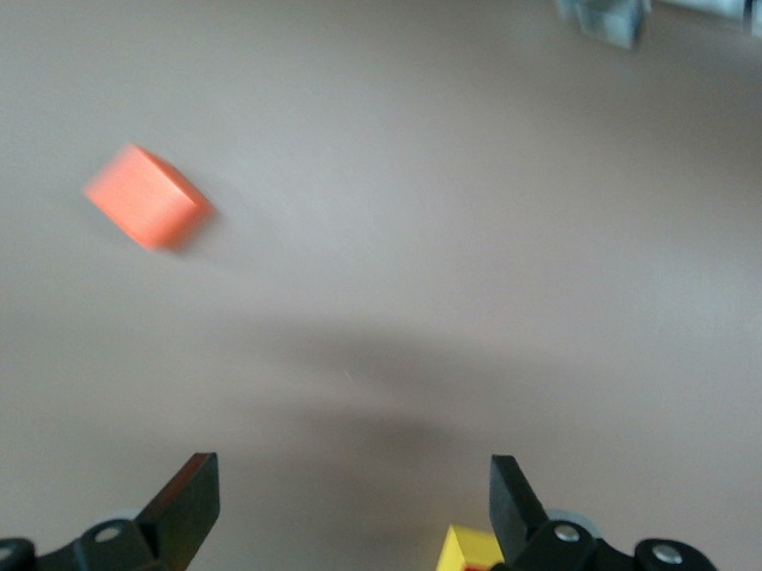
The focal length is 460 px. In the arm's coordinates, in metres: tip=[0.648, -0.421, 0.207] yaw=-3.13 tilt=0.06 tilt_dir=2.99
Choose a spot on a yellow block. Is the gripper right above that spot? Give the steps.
Yellow block: pixel (468, 551)
Spot straight below the gripper: (355, 339)
Gap right in the image ≈ 0.086 m
Gap up in the image ≈ -0.168 m
Image right, in the arm's axes = (cos(yaw), sin(yaw)) = (cos(-3.13), sin(-3.13)) = (-1.000, -0.012)
Image up, in the arm's axes = (-sin(yaw), cos(yaw)) = (0.012, -1.000)
Move = gap right · image right + gap up · image up = 0.086 · (-1.000, -0.012) + (-0.168) · (0.012, -1.000) = (-0.088, 0.167) m
Target = tip + move = (0.648, -0.421) + (-0.088, 0.167) = (0.560, -0.254) m
Length of the move = √((-0.088)² + 0.167²) = 0.189 m
Lined up (within 0.02 m)? 0.189 ≥ 0.02, so no
